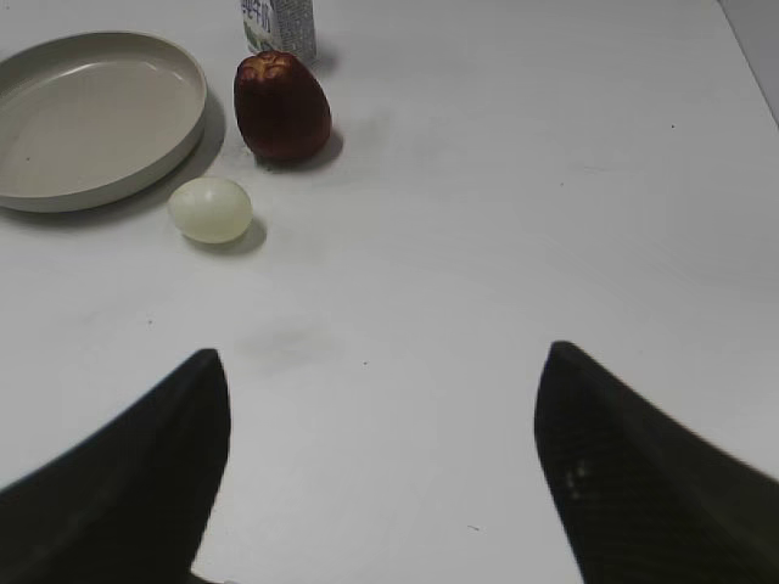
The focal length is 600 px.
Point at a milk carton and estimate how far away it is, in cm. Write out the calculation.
Pixel: (280, 26)
Edges: (245, 32), (314, 32)
Span in pixels = 314 − 245 = 69 px
Actual span ≈ 6.1 cm
Distance = focal length × actual span ÷ span in pixels = 600 × 6.1 ÷ 69 = 53.0 cm
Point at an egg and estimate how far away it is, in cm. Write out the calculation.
Pixel: (209, 209)
Edges: (167, 210), (252, 210)
Span in pixels = 252 − 167 = 85 px
Actual span ≈ 5.3 cm
Distance = focal length × actual span ÷ span in pixels = 600 × 5.3 ÷ 85 = 37.4 cm
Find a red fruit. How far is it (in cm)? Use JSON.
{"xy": [282, 105], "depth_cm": 40.8}
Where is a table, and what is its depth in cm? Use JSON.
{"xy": [511, 219], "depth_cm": 41.5}
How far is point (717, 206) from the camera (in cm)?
41.2
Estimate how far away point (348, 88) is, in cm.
51.1
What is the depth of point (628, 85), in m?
0.49
